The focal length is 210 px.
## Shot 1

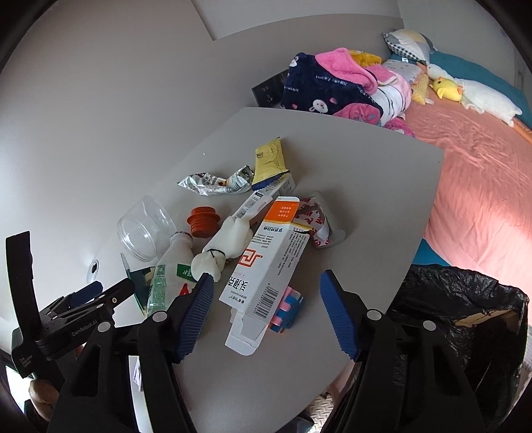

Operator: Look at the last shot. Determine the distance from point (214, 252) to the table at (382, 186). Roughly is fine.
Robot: 0.21 meters
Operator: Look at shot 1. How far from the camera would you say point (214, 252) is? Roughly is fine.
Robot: 0.19 meters
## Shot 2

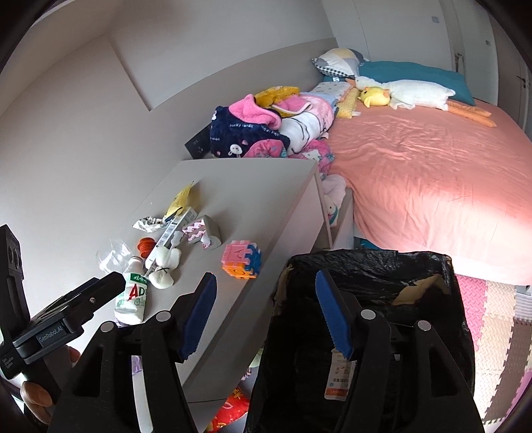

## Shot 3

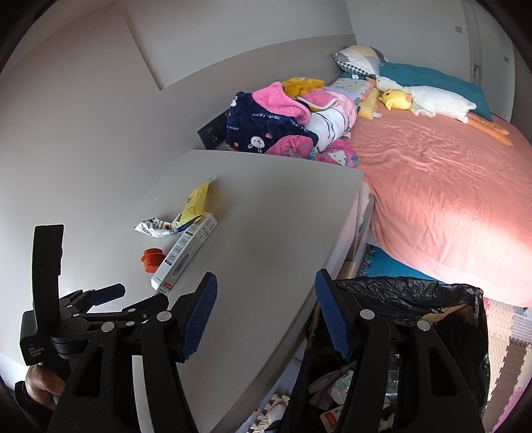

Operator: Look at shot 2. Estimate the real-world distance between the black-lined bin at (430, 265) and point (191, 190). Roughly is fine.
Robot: 0.54 meters
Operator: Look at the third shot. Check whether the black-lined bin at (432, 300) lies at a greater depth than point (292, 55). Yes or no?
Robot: no
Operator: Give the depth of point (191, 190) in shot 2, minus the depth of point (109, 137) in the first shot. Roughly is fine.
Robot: 0.18 meters
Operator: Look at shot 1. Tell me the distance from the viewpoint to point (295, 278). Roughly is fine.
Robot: 0.20 meters
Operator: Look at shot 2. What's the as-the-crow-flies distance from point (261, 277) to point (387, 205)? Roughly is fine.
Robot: 0.63 meters
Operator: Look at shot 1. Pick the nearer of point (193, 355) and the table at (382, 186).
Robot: point (193, 355)
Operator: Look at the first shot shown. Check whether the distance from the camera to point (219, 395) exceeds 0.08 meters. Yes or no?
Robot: yes
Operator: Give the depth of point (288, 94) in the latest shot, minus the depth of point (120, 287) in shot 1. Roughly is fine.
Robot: 0.44 meters
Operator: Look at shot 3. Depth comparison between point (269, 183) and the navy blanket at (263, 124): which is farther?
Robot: the navy blanket at (263, 124)
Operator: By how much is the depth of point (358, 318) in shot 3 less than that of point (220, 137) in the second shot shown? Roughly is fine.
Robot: 0.58 meters
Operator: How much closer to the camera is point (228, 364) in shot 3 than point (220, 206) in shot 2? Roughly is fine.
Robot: 0.20 meters
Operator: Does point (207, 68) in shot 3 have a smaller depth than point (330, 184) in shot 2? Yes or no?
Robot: yes
